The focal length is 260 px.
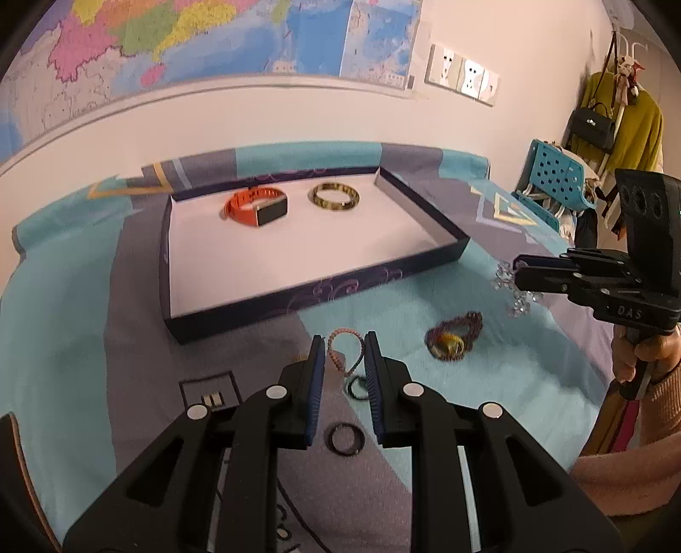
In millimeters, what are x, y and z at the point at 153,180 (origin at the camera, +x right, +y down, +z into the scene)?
(-264, -132, 279)

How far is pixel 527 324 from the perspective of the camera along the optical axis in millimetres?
225

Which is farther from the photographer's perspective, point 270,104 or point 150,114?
point 270,104

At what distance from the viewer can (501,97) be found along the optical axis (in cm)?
46.7

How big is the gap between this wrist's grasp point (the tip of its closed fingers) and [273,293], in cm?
6.6

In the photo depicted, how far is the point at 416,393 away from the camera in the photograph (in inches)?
2.99

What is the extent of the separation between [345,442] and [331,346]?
0.072m

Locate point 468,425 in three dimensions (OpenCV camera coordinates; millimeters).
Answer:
(40, 48, 66)

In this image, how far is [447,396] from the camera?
6.52 inches

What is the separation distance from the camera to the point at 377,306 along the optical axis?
21.9cm

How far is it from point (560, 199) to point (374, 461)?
967 millimetres

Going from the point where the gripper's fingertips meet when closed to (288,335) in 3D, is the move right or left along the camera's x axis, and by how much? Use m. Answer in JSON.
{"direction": "left", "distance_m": 0.039}

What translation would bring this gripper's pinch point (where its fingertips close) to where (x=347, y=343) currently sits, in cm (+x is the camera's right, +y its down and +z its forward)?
(0.4, 1.6, 5.9)

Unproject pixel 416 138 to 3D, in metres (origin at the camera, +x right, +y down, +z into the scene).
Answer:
(0.152, -0.278, 0.470)

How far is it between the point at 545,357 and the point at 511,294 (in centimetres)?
8.6

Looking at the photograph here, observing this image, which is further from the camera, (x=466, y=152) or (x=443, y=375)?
(x=466, y=152)

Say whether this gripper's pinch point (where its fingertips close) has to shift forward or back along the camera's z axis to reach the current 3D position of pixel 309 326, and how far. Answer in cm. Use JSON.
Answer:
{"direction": "forward", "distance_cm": 6.4}

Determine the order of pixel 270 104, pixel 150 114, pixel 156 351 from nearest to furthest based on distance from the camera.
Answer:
pixel 156 351 → pixel 150 114 → pixel 270 104

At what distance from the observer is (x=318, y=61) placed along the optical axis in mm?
292

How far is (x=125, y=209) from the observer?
274 mm

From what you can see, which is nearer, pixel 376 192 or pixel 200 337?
pixel 200 337

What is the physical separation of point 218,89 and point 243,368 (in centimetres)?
34.6

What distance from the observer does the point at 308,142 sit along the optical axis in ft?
1.244

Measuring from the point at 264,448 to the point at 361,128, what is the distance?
466 millimetres

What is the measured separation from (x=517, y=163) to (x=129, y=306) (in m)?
1.032

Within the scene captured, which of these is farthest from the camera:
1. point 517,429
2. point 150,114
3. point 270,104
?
point 270,104

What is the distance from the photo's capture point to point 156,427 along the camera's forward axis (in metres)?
0.113
